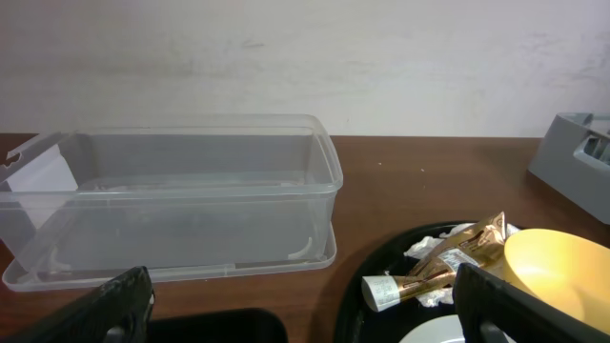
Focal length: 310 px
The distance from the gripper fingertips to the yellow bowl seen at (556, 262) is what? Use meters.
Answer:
My estimate: 0.344 meters.
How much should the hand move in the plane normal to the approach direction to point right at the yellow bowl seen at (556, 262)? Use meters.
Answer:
It's 0.258 meters to the right and 0.149 meters down in the gripper's frame.
